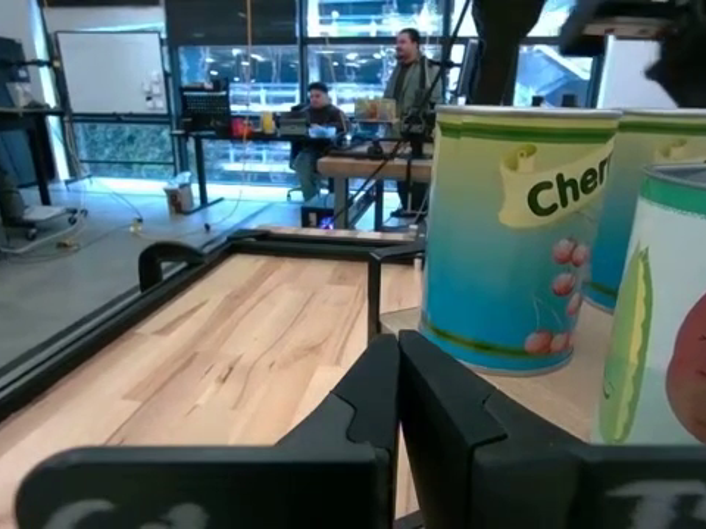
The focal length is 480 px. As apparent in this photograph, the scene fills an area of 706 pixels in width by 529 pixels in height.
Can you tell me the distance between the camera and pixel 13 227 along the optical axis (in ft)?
11.747

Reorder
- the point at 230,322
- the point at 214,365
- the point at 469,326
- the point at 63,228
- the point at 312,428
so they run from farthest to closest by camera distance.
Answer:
the point at 63,228
the point at 230,322
the point at 214,365
the point at 469,326
the point at 312,428

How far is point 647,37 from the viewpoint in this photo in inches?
11.42

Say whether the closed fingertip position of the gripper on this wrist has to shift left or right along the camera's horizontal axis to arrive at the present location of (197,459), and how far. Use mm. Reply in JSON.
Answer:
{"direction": "left", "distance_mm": 21}

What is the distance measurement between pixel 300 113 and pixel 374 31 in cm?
107.2

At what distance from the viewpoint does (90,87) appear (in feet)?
16.185

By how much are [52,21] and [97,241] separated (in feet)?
8.774

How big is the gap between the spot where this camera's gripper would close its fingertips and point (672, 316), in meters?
0.067

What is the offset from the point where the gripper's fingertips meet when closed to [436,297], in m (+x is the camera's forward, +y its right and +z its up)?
(0.087, 0.025, 0.007)

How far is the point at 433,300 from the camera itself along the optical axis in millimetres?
198

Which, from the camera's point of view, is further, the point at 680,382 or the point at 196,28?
the point at 196,28

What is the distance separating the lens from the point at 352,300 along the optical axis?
2.076 ft

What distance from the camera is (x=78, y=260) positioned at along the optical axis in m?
3.391

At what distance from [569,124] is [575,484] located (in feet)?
0.473

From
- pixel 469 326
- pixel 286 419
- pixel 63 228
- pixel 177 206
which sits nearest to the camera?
pixel 469 326

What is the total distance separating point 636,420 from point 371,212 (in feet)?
10.638

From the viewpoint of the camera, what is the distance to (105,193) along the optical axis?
514.0cm

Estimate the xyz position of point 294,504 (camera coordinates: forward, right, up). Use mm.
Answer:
(36, -4, -19)

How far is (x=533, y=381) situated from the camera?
183 mm

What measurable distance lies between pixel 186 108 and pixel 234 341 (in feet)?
15.095

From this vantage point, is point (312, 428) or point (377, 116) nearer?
point (312, 428)

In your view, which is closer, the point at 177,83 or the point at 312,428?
the point at 312,428

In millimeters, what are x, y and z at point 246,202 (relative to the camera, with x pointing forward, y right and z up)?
(4962, -1109, 648)

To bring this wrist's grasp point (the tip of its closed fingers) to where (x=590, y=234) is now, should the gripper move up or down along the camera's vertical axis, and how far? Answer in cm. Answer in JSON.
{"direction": "up", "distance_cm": 3.1}

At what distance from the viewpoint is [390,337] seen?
103 millimetres

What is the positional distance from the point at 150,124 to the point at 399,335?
5563 millimetres

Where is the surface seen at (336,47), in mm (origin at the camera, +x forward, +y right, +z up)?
(4664, -166, 2118)
